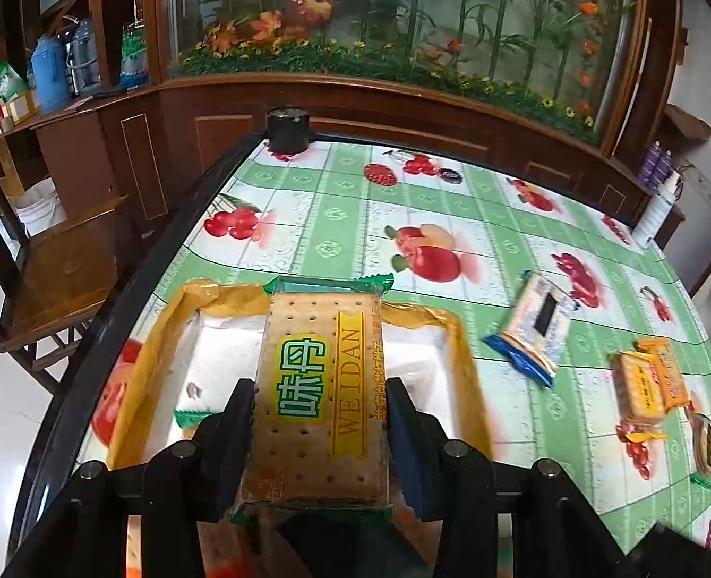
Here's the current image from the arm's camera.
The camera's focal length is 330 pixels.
> Estimate the camera's range to the table located at (350, 218). (Unit: centimetres)
Approx. 33cm
> What is the range offset of the wooden chair located at (64, 271) behind the surface at (268, 421)? (Unit: centimetres)
Approx. 45cm
> how far apart the yellow-rimmed white tray located at (462, 346) and the rectangular cracker pack located at (318, 393)
(Unit: centimetres)
Approx. 12cm
> Give me the direct distance from the blue-ended pack located at (537, 324) to the wooden chair located at (64, 271). (Unit: centimetres)
Approx. 90cm
> For this image, determine the depth of the rectangular cracker pack located at (318, 393). (Unit: centimetres)
Approx. 11cm
> Is the surface at (55, 325) nearer to the camera than the blue-ended pack located at (537, 324), or the other way round?
The blue-ended pack located at (537, 324)
